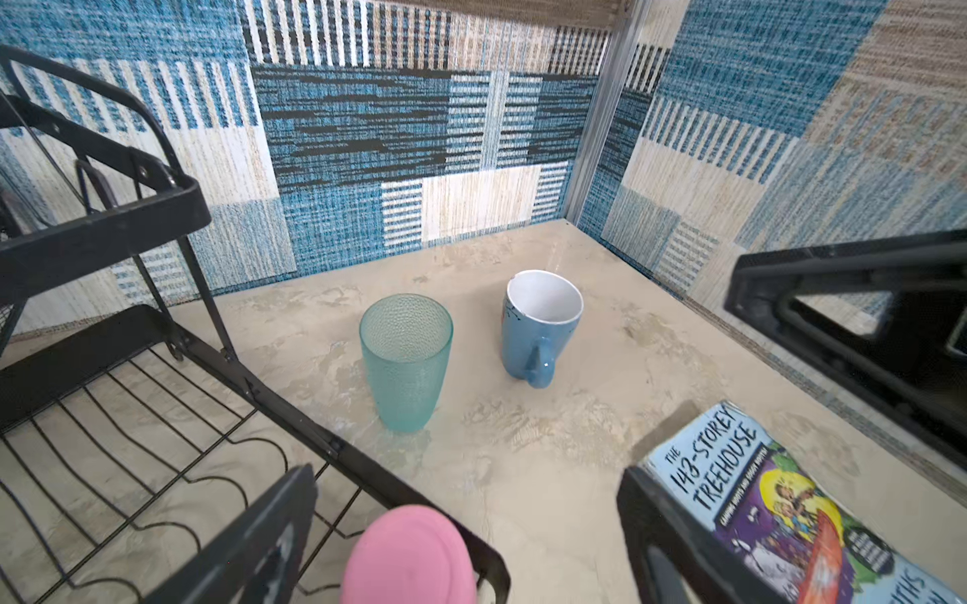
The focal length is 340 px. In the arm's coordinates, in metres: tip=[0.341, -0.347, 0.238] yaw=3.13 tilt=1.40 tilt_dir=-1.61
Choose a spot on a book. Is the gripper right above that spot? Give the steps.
Book: pixel (759, 502)
Spot straight below the gripper: (443, 589)
Error right in the image ≈ 0.282 m
Error up in the image ≈ 0.088 m
Image right, in the arm's axes = (cos(yaw), sin(yaw)) = (cos(3.13), sin(3.13)) = (-1.000, 0.012)
Image up, in the arm's axes = (-sin(yaw), cos(yaw)) = (-0.012, -1.000)
Move = error right × image right + error up × image up = 0.282 × (-1.000, 0.012) + 0.088 × (-0.012, -1.000) = (-0.283, -0.085) m
Target = tip + move = (0.341, -0.347) + (-0.283, -0.085) = (0.058, -0.432) m
Distance to move = √((-0.283)² + (-0.085)²) = 0.295 m
Lined up (within 0.02 m)? 0.295 ≥ 0.02, so no
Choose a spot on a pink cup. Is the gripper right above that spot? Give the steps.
Pink cup: pixel (407, 554)
Spot straight below the gripper: (443, 589)
Error right in the image ≈ -0.017 m
Error up in the image ≈ 0.012 m
Image right, in the arm's axes = (cos(yaw), sin(yaw)) = (cos(3.13), sin(3.13)) = (-1.000, 0.012)
Image up, in the arm's axes = (-sin(yaw), cos(yaw)) = (-0.012, -1.000)
Move = error right × image right + error up × image up = -0.017 × (-1.000, 0.012) + 0.012 × (-0.012, -1.000) = (0.017, -0.012) m
Target = tip + move = (0.341, -0.347) + (0.017, -0.012) = (0.358, -0.359) m
Distance to move = √(0.017² + (-0.012)²) = 0.021 m
Lined up (within 0.02 m)? 0.021 ≥ 0.02, so no
